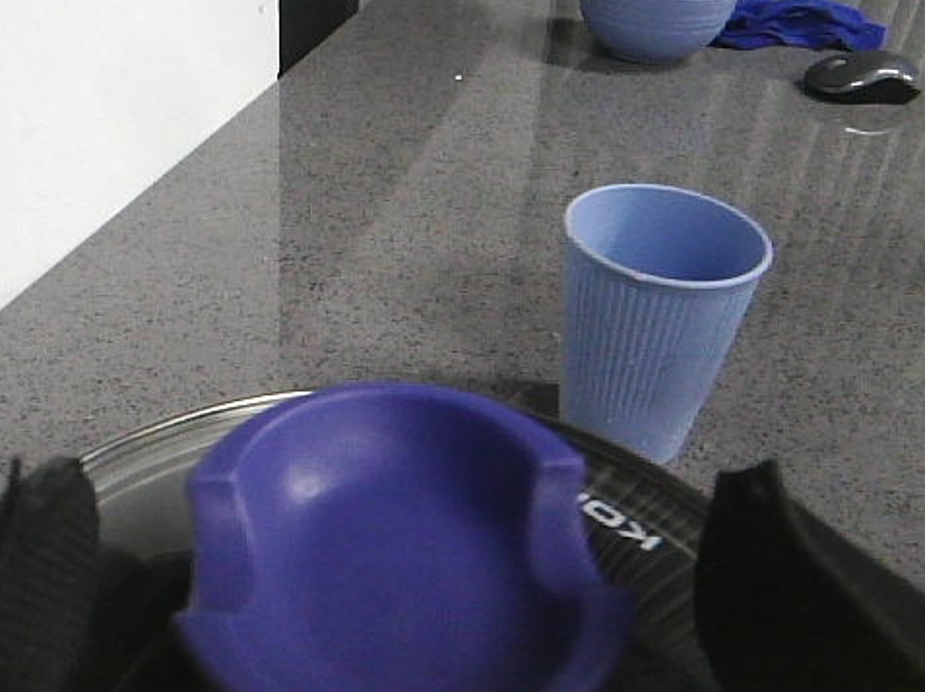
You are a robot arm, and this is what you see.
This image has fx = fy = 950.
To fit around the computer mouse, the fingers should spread 4.4 cm.
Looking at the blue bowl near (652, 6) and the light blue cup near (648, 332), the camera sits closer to the light blue cup.
